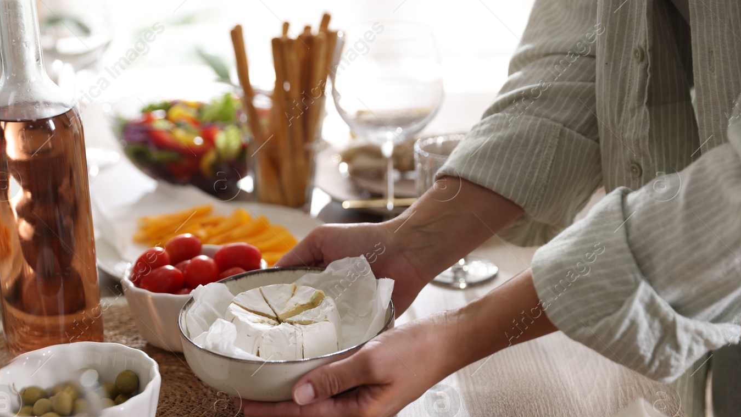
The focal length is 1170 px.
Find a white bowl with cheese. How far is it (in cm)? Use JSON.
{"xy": [275, 355], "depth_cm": 84.9}
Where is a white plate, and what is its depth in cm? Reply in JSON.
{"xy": [167, 203], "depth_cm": 126.0}
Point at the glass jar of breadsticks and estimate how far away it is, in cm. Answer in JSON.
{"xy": [288, 111], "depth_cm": 126.0}
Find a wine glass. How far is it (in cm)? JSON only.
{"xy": [388, 85], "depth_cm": 118.2}
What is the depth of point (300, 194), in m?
1.295
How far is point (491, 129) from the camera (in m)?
1.000
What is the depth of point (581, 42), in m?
1.007
